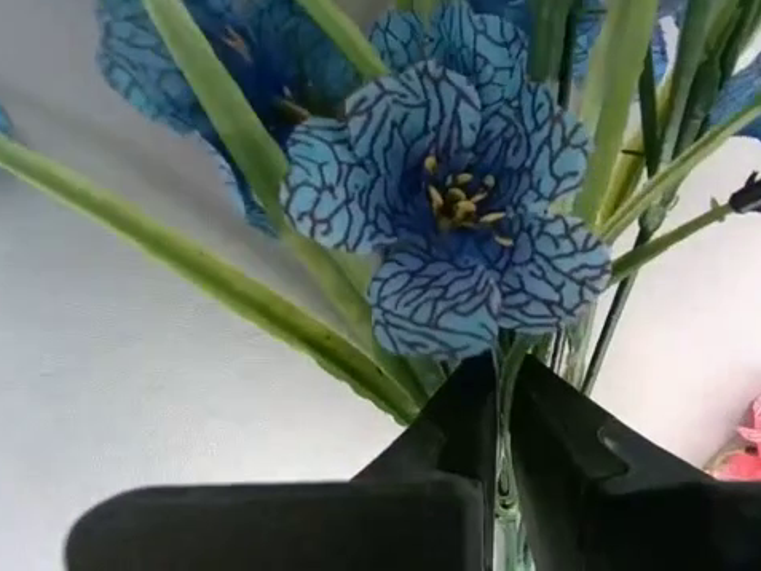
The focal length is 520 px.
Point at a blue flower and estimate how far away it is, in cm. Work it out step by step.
Location: (428, 179)
Edge pixels: (376, 80), (537, 332)
Size in the image = √((537 - 376)² + (332 - 80)²) = 299 px
Actual size ≈ 4.7 cm
Depth = focal length × actual size / size in the image = 520 × 4.7 / 299 = 8.2 cm
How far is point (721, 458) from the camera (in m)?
0.198
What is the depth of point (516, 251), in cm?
8.4
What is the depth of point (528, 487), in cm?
8.4
